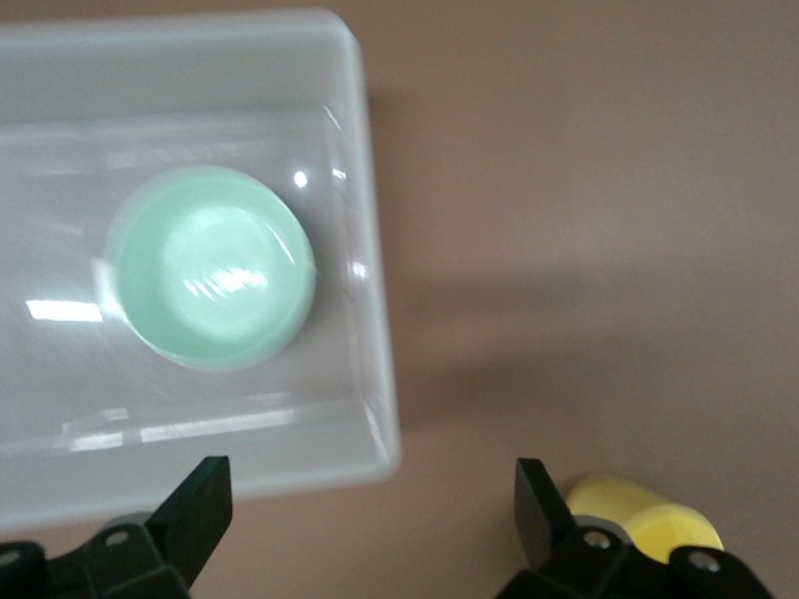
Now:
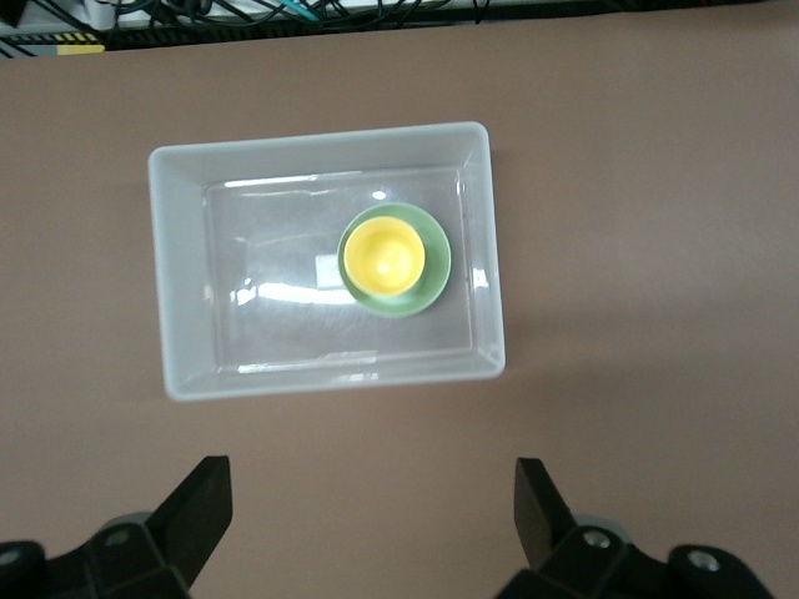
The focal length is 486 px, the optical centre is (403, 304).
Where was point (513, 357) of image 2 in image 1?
[424, 414]
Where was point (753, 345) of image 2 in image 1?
[766, 377]
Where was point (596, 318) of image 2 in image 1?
[547, 348]
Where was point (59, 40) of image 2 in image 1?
out of view
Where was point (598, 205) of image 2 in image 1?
[547, 175]
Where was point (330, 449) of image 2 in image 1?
hidden
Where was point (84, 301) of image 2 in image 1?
out of view
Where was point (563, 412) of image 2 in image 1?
[502, 493]
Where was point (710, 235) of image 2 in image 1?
[707, 219]
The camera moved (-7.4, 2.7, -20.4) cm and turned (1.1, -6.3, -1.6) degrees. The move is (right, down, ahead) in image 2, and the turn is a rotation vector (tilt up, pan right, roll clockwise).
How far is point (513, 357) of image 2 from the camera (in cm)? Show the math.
Match in image 1: (424, 414)
Lens distortion: small
With the camera's turn undone = (424, 414) rotated by (-1.1, 6.3, 1.6) degrees = (475, 426)
Disparity in y = 426 - 357 = 69 px
Pixels from centre = 426 - 304 = 122 px
Depth = (focal length * move down - pixels from centre * move ahead) / disparity = (486 * 2.7 - 122 * (-20.4)) / 69 = (1312.2 - (-2488.8)) / 69 = 3801 / 69 = 55.1 cm
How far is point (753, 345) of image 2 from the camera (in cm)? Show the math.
Match in image 1: (766, 377)
Lens distortion: small
With the camera's turn undone = (766, 377) rotated by (-1.1, 6.3, 1.6) degrees = (856, 406)
Disparity in x = 856 - 753 = 103 px
Pixels from centre = 856 - 403 = 453 px
Depth = (focal length * move right - pixels from centre * move ahead) / disparity = (486 * (-7.4) - 453 * (-20.4)) / 103 = (-3596.4 - (-9241.2)) / 103 = 5644.8 / 103 = 54.8 cm
